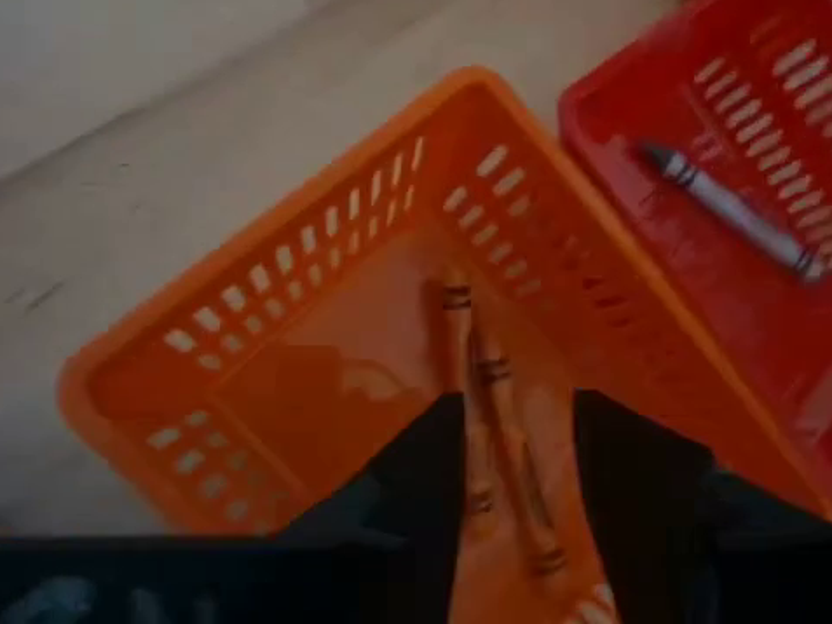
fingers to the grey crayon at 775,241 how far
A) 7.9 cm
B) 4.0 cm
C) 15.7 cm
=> C
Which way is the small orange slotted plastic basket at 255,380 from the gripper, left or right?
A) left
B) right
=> A
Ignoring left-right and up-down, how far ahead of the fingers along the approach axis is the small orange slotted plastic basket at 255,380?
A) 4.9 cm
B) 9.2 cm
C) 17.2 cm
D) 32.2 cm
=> A
